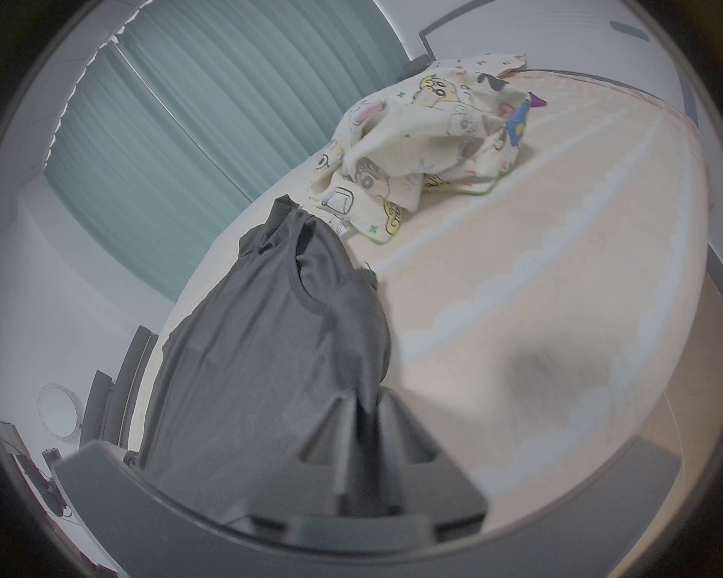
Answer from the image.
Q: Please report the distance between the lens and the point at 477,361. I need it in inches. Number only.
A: 3.3
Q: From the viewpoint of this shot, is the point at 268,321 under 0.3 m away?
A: yes
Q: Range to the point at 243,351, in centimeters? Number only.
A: 17.6
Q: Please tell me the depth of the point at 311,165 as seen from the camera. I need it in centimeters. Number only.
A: 70.4
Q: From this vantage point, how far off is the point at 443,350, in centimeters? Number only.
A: 9.5
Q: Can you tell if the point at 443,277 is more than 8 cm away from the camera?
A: yes
